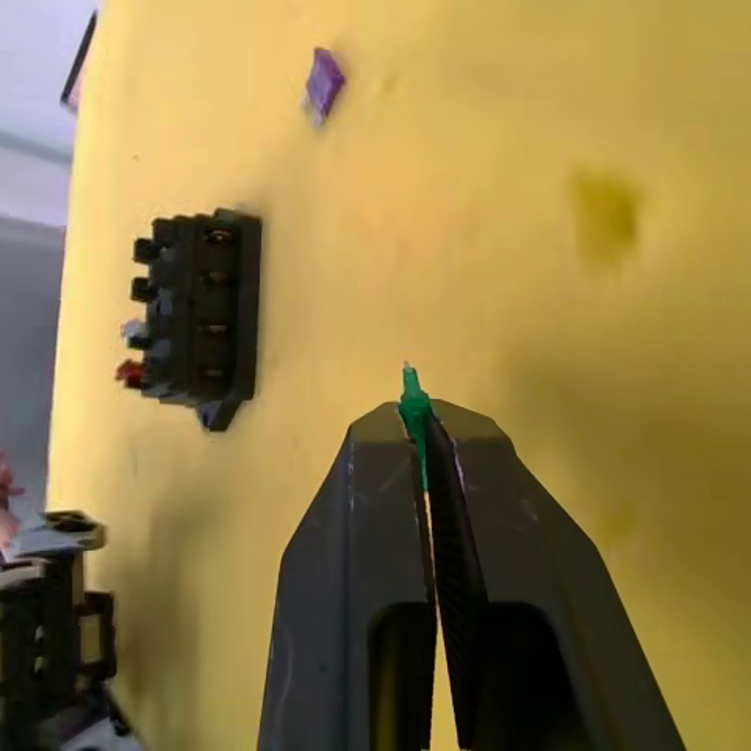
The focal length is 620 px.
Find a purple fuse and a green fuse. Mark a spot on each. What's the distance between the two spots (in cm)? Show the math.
Purple fuse: at (326, 79), depth ≈ 17.5 cm
Green fuse: at (416, 407), depth ≈ 10.0 cm
Offset in the image plane ≈ 9.2 cm
Depth offset = 17.5 − 10.0 = 7.5 cm
Straight-line distance = √(offset in the image plane² + depth offset²) = √(9.2² + 7.5²) = 11.9 cm
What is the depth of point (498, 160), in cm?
11.5
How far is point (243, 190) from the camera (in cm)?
22.5
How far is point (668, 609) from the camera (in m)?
0.078
